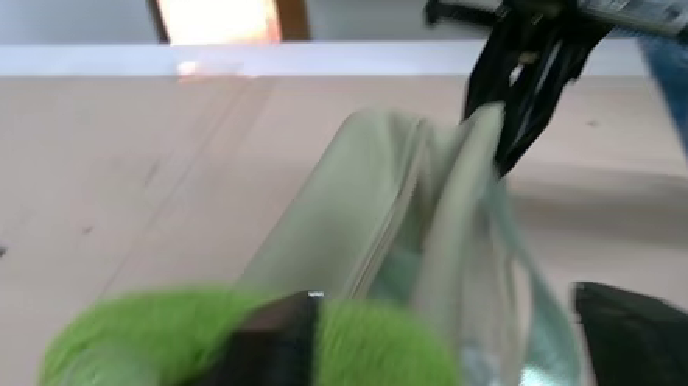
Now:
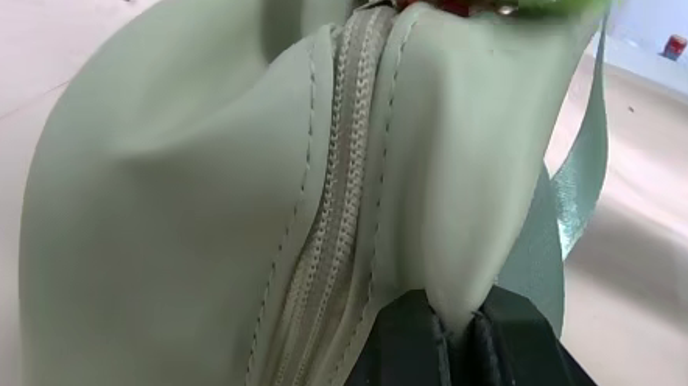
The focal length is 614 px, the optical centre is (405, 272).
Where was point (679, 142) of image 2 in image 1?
[646, 133]
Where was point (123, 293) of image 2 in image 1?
out of view
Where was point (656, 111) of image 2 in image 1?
[616, 109]
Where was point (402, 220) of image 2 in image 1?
out of view
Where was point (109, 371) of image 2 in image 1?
out of view
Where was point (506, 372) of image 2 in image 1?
on the gripper
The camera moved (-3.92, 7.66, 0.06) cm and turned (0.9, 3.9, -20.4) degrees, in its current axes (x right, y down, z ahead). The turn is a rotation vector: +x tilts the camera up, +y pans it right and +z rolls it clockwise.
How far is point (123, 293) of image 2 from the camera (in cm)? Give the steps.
In image 1: out of view, so can't triangulate
Depth by eye ≈ 9.7 cm
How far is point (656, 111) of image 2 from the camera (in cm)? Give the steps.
In image 1: (616, 109)
Lens distortion: small
Corrected for the turn = (616, 109) rotated by (-0.9, -3.9, 20.4) degrees = (611, 197)
Shift in y = 197 - 111 = 86 px
Pixels from centre = 197 - 272 = -75 px
Depth = (focal length * move down - pixels from centre * move ahead) / shift = (614 * 7.66 - (-75) * 0.06) / 86 = (4703.24 - (-4.5)) / 86 = 4707.74 / 86 = 54.7 cm
